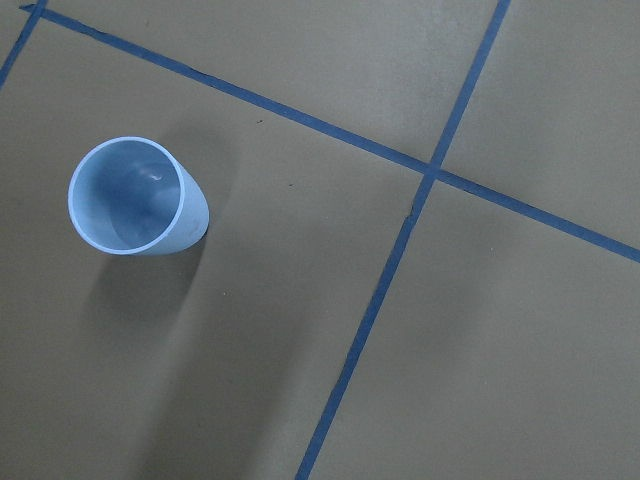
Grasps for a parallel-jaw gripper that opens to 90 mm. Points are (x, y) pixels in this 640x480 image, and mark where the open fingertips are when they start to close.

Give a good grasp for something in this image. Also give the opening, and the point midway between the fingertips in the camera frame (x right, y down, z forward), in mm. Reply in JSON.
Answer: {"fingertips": [[116, 260], [170, 147]], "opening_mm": 90, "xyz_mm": [-128, -25, 334]}

